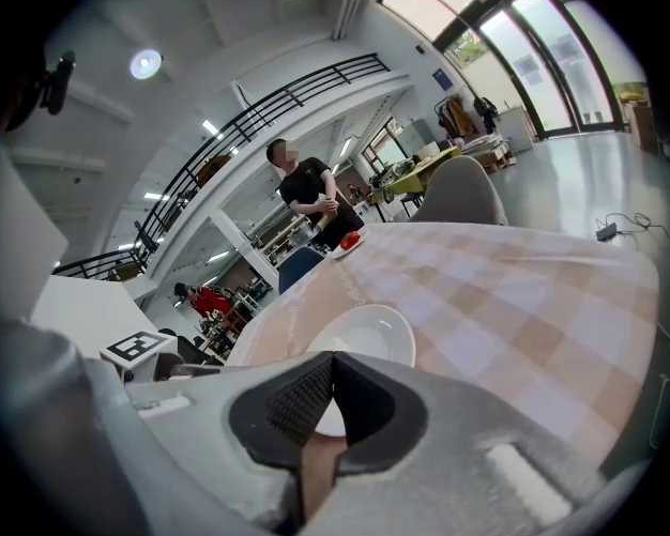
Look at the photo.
Find a person. Give the pixel, then the depth in m. (309, 193), 1.23 m
Could you figure out which of the spot at (271, 285) and the plate at (365, 338) is farther away? spot at (271, 285)
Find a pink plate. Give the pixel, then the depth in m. not in view
